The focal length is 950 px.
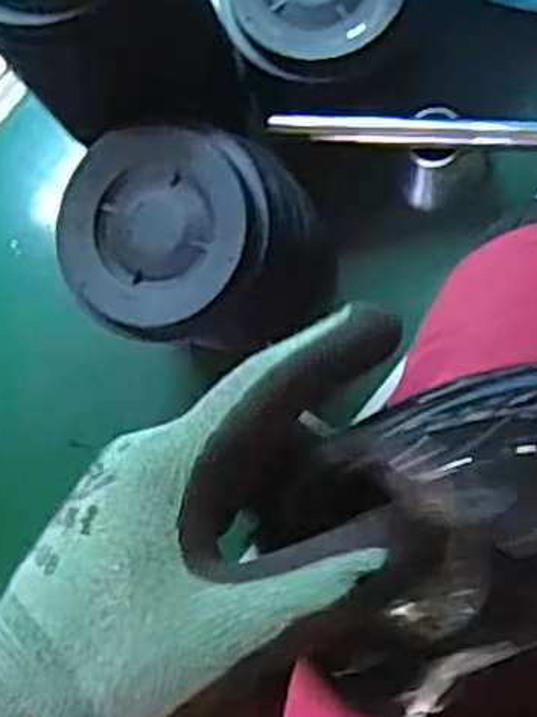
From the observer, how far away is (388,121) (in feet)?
1.876

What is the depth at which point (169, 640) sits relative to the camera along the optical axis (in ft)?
0.826

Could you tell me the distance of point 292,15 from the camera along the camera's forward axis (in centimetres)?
56.5

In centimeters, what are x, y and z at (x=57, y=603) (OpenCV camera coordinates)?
(-5.7, 6.8, 26.8)

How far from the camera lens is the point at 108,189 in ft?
1.765

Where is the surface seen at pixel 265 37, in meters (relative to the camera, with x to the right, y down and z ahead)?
(0.000, -0.185, 0.563)

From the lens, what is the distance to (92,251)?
0.539 m

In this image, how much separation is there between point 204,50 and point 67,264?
0.152m

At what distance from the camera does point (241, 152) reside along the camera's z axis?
0.518m

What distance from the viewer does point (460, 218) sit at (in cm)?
63.1

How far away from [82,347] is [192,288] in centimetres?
16.6

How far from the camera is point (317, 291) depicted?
1.993 ft

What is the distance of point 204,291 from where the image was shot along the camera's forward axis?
20.46 inches

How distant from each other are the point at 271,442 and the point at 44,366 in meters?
0.395

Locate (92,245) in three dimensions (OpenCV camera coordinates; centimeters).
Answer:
(-9.4, -6.1, 53.9)
